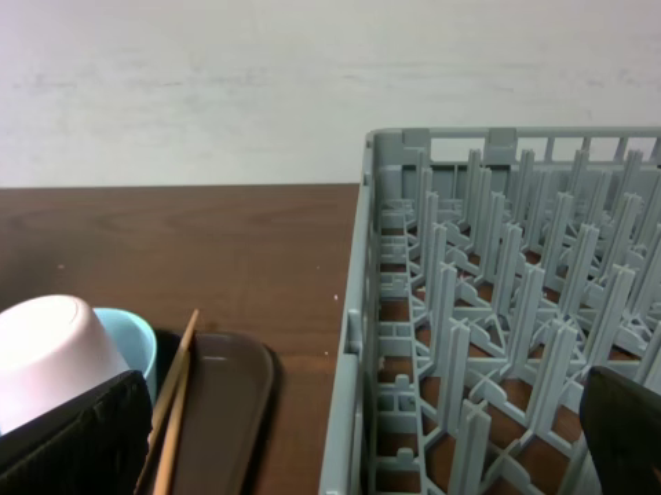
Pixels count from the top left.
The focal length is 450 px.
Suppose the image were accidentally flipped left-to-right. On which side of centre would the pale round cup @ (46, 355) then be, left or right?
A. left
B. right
B.
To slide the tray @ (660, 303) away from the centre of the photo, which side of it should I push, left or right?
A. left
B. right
A.
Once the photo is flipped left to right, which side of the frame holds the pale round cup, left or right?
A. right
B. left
A.
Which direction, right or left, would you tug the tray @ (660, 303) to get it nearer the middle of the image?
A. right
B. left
B.
